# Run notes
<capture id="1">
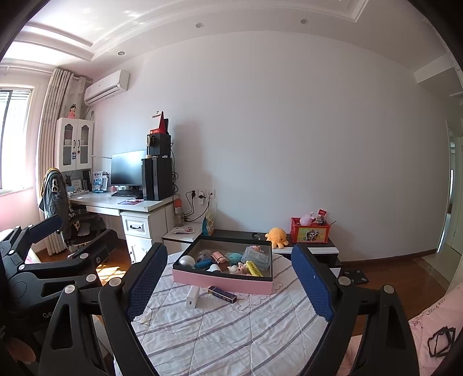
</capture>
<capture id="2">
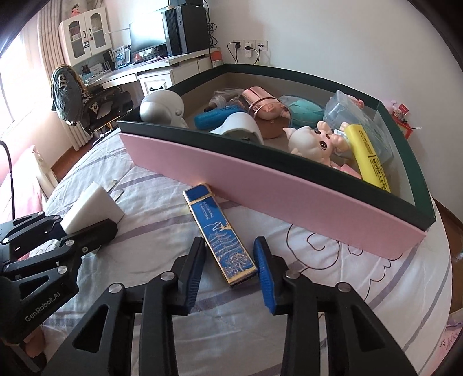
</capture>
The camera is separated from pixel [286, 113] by 0.17 meters.
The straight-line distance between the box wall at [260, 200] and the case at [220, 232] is 0.04 meters.
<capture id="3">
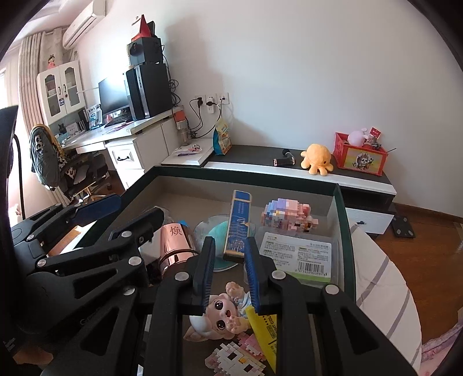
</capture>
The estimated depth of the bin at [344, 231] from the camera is 0.15 meters.
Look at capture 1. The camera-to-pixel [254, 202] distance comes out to 1.64 meters.
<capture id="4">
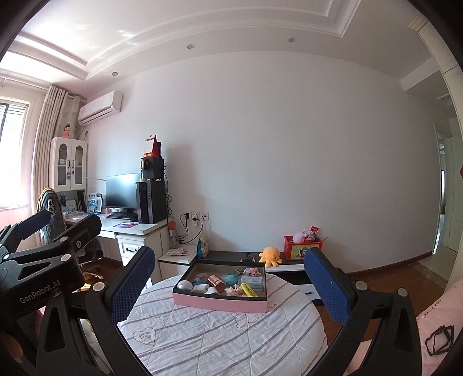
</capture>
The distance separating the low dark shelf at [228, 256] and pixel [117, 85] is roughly 2.66 meters.
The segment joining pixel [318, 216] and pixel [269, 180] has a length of 0.59 meters.
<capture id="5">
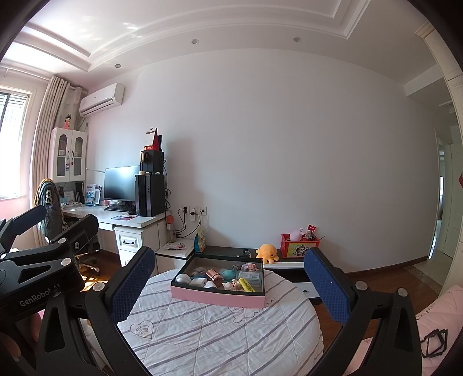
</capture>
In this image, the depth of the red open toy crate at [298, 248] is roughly 1.42 meters.
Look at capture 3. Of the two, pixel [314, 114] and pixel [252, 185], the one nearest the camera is pixel [252, 185].
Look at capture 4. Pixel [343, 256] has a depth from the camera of 1.55 meters.
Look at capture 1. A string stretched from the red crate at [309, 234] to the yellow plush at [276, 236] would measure 0.31 meters.
